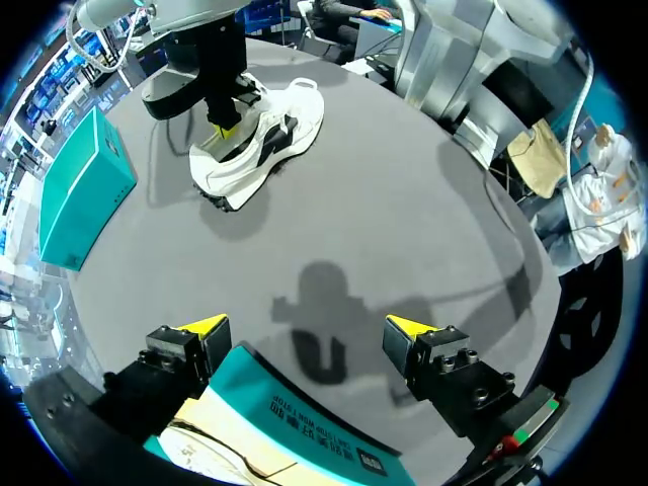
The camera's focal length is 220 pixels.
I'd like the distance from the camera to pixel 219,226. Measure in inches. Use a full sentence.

Pixel 219,226 appears at a camera distance of 12.6 in.

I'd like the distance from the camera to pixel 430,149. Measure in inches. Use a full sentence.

Pixel 430,149 appears at a camera distance of 15.0 in.

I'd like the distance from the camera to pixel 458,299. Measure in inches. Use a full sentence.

Pixel 458,299 appears at a camera distance of 11.9 in.

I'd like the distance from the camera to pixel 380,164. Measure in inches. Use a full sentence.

Pixel 380,164 appears at a camera distance of 14.3 in.

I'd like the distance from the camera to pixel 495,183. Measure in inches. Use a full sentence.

Pixel 495,183 appears at a camera distance of 14.7 in.

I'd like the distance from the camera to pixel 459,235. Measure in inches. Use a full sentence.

Pixel 459,235 appears at a camera distance of 13.1 in.

